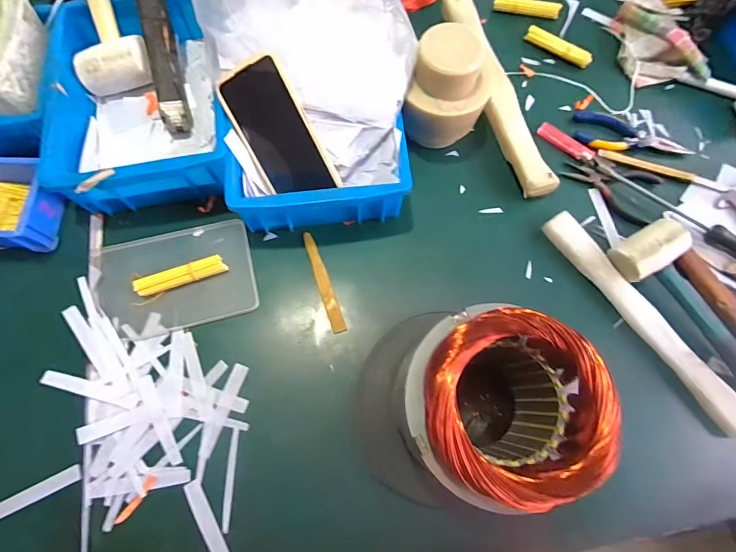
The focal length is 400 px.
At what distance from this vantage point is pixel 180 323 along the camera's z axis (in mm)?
461

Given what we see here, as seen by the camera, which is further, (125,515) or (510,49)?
(510,49)

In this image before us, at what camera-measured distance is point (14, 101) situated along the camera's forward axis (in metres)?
0.47

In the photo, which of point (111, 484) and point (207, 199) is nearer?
point (111, 484)

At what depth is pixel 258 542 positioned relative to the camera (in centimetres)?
41.1

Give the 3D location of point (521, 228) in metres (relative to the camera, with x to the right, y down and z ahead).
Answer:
(0.194, -0.060, 0.506)

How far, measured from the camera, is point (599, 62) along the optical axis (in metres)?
0.59

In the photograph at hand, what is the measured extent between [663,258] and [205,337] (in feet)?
1.73

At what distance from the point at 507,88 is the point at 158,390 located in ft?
1.85

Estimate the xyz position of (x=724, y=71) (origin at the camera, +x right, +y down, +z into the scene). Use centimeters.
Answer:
(54.5, -31.3, 61.1)

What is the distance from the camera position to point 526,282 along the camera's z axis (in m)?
0.49

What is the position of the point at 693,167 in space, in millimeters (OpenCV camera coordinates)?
(446, -149, 547)

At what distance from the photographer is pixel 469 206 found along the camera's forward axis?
1.706ft

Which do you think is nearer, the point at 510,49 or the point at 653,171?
the point at 653,171

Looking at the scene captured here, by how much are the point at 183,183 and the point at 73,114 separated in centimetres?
17.1

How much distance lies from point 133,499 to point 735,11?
0.98 metres

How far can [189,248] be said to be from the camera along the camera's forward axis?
0.49 m

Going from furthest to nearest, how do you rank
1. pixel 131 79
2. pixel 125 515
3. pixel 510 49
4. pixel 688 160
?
pixel 510 49 → pixel 688 160 → pixel 131 79 → pixel 125 515

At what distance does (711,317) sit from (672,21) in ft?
1.52

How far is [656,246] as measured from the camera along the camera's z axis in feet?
1.48

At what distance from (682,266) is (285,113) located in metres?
0.50

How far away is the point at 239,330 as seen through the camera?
461mm

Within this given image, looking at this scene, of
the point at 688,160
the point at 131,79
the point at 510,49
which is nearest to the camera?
the point at 131,79
